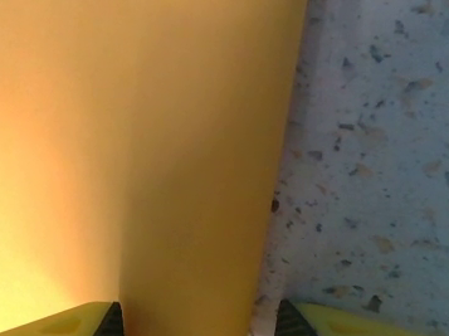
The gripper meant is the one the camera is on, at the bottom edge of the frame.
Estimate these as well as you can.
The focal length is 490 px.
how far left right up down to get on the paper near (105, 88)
Move 1.8 centimeters left and 4.1 centimeters up to align with the paper.

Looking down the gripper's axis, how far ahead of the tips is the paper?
Roughly 1.8 centimeters.

